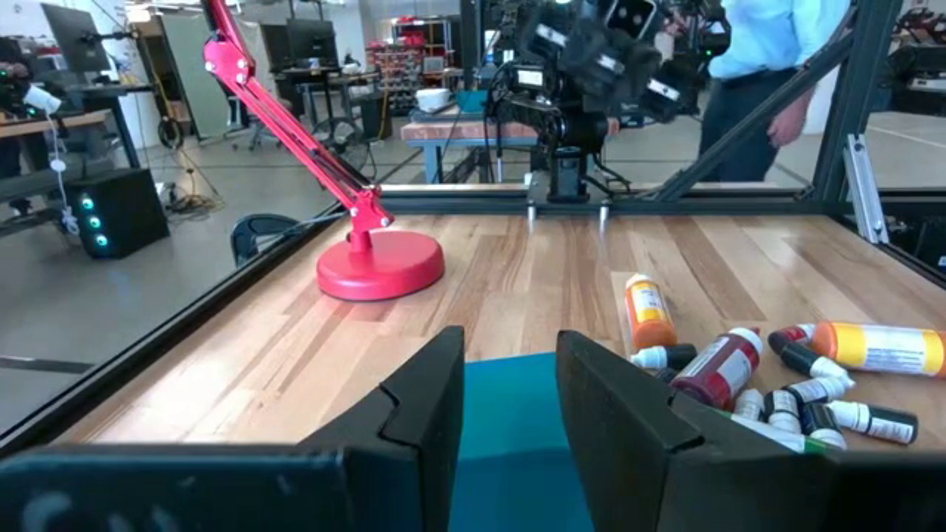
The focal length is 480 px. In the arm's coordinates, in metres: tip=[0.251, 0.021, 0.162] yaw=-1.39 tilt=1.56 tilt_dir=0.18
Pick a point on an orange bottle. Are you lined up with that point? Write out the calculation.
Orange bottle: at (652, 324)
Spot straight below the gripper: below the picture
Offset right in the picture ≈ 0.121 m
Offset up in the picture ≈ 0.240 m
Picture right, in the arm's axes = (cos(yaw), sin(yaw)) = (cos(-1.39), sin(-1.39)) = (0.180, -0.984)
Picture up, in the arm's axes = (-sin(yaw), cos(yaw)) = (0.984, 0.180)
Move = offset right * picture right + offset up * picture up = 0.121 * (0.180, -0.984) + 0.240 * (0.984, 0.180) = (0.258, -0.076) m
Goal = tip + move = (0.251, 0.021) + (0.258, -0.076) = (0.509, -0.055) m
Length of the move = sqrt(0.258^2 + (-0.076)^2) = 0.269 m
Lined up (within 0.02 m)? 0.269 >= 0.02, so no
